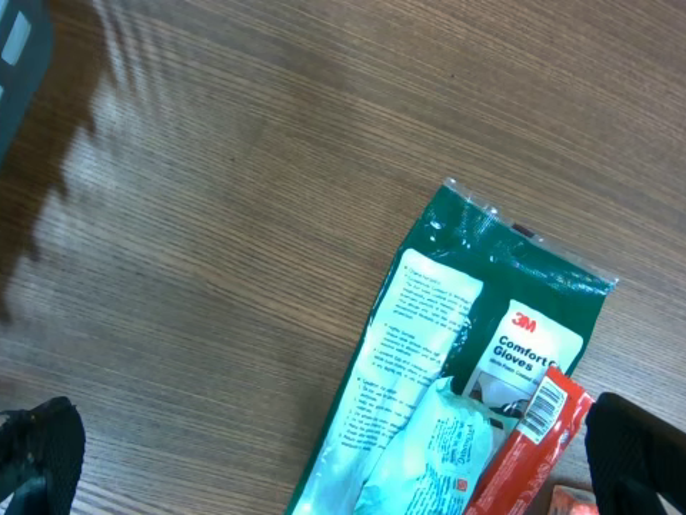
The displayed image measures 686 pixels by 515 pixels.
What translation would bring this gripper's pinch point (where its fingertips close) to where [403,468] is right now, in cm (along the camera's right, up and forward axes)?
(3.2, -7.7, 14.7)

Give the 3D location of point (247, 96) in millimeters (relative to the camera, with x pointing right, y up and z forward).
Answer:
(-54, 91, 264)

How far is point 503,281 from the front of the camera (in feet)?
0.898

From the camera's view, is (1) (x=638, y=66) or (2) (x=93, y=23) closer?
(2) (x=93, y=23)

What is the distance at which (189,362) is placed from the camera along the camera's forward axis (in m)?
0.260

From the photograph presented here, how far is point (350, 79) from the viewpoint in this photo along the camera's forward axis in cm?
27.3

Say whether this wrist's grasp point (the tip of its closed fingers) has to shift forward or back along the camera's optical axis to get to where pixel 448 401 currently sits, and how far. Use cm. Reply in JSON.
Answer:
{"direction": "forward", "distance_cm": 14.6}

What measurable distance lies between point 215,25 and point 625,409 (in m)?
0.269

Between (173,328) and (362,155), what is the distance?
0.479 ft

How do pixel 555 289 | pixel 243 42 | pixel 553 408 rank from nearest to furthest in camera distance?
pixel 553 408
pixel 243 42
pixel 555 289

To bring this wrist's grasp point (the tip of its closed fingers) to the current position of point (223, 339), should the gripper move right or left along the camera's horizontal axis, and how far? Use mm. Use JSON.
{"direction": "left", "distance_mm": 67}

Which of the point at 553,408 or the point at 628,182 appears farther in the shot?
the point at 628,182

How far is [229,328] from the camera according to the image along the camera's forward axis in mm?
263

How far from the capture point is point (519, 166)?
29.0 centimetres

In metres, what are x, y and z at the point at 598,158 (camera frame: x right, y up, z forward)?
(0.166, 0.065, 0.299)

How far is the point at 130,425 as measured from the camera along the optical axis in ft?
0.838

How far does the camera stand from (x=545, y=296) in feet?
0.927

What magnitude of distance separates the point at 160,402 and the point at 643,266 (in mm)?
315

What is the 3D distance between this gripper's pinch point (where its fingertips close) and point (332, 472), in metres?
0.178

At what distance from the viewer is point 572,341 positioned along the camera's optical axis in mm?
284

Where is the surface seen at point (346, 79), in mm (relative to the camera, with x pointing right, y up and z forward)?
(2, 105, 273)

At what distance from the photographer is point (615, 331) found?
0.302 meters

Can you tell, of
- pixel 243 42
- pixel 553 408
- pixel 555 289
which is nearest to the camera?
pixel 553 408

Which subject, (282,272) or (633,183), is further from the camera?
(633,183)

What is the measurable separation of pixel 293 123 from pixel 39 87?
136mm

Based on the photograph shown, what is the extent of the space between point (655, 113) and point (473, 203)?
14.4 cm

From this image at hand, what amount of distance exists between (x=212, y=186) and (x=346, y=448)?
16.3 centimetres
